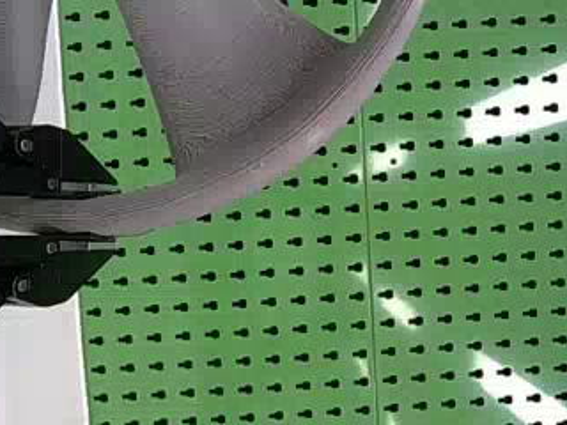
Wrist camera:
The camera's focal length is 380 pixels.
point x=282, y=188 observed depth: 643 millimetres
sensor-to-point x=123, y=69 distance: 636 millimetres
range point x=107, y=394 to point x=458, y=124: 748 millimetres
